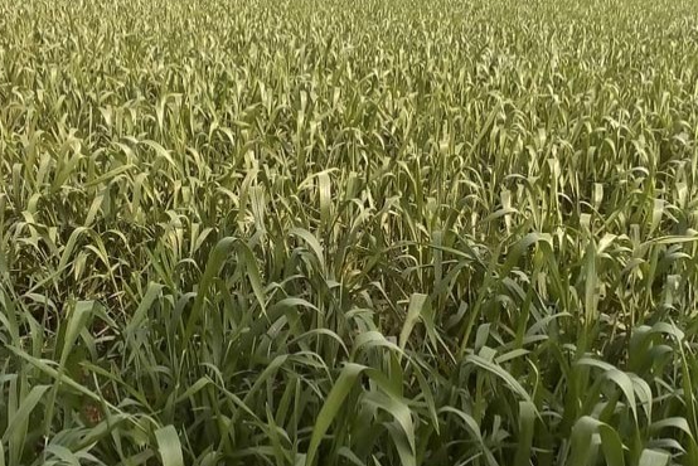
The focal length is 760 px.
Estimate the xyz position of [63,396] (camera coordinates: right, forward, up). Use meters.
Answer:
(-0.65, 1.74, -0.37)

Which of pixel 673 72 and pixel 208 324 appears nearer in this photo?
pixel 208 324

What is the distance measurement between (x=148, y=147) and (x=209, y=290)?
2034mm

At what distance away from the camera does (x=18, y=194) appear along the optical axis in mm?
3361

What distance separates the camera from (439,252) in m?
2.32

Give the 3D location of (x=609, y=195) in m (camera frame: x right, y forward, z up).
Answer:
(1.36, 3.90, 0.19)

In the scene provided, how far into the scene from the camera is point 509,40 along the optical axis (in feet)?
30.2

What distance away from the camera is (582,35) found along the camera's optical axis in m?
9.56

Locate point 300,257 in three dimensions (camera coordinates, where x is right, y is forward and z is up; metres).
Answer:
(-0.16, 2.51, -0.08)

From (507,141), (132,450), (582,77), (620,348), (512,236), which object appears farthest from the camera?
(582,77)

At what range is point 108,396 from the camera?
2.37m

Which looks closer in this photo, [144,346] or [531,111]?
[144,346]

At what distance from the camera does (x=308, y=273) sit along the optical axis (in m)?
2.55

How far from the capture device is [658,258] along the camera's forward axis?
2.38 metres

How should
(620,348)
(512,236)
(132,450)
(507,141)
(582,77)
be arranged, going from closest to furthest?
(132,450) → (620,348) → (512,236) → (507,141) → (582,77)

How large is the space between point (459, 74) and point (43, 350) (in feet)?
14.9

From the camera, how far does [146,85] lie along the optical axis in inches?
234

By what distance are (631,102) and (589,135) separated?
1.57 meters

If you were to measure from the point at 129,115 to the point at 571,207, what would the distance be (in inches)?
108

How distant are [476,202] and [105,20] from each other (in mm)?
7350

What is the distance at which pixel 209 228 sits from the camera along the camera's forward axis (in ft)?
9.07

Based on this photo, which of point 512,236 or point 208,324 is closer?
point 208,324

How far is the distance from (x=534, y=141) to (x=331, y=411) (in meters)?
3.03
